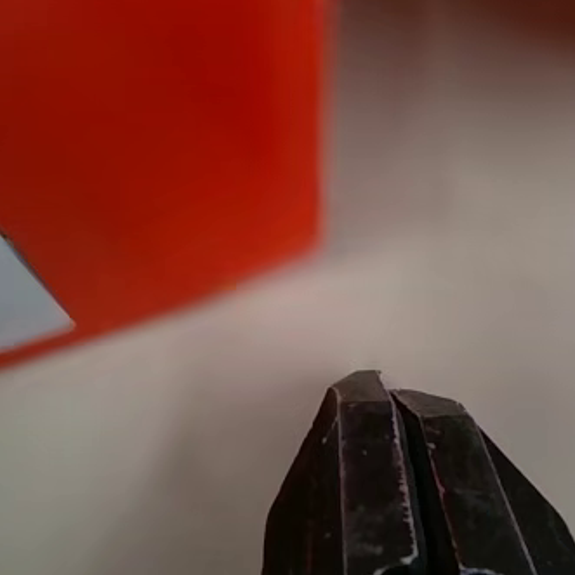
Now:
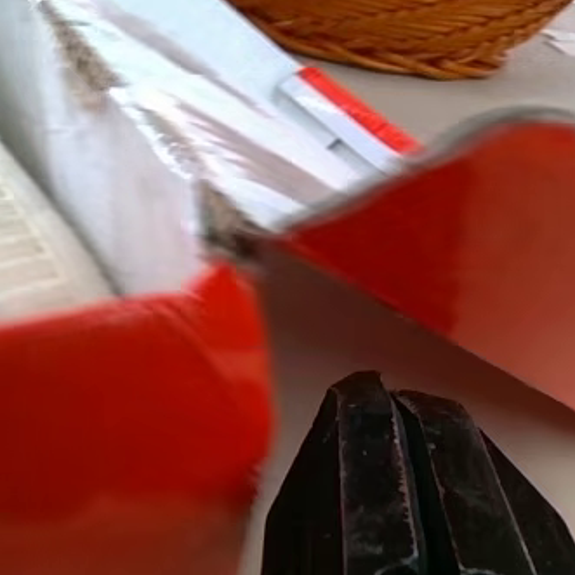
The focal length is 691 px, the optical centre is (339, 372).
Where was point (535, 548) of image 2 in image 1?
on the gripper
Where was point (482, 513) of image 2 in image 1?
on the gripper
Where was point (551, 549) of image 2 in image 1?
on the gripper
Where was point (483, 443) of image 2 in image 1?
on the gripper
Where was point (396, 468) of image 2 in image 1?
on the gripper
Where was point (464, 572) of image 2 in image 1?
on the gripper
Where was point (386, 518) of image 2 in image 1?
on the gripper
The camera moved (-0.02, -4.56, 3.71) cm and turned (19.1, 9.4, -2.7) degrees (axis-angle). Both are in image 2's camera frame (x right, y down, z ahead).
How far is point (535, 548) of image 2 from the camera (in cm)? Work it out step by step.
Same point in image 1: it moves with the camera, so can't triangulate
Estimated depth ≈ 6.5 cm
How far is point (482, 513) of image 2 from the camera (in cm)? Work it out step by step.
Same point in image 1: it moves with the camera, so can't triangulate
Estimated depth ≈ 6.6 cm
